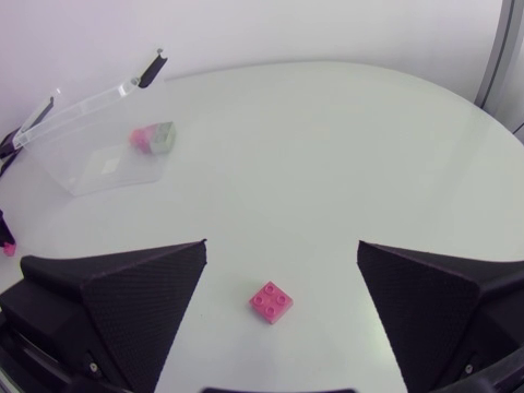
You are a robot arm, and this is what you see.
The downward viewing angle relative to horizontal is 52 degrees.
